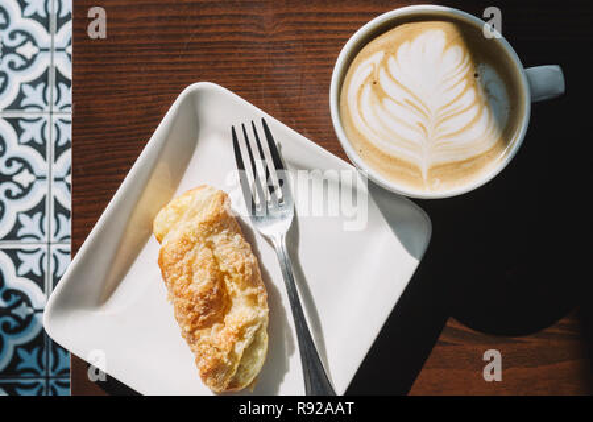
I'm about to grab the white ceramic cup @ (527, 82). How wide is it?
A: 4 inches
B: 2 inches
A: 4 inches
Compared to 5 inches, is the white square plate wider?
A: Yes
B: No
A: Yes
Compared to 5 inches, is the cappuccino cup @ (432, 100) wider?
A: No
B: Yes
A: No
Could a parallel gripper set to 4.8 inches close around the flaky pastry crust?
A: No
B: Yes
B: Yes
